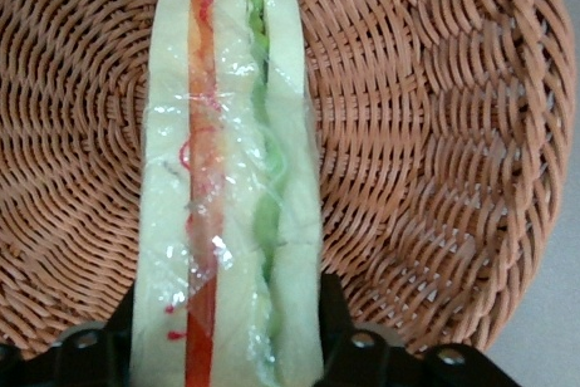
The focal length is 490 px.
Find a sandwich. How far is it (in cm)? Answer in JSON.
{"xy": [225, 337], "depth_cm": 11.5}
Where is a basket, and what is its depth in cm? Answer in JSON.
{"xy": [13, 16], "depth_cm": 20.9}
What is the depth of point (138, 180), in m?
0.220
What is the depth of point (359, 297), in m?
0.218
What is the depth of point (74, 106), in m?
0.215
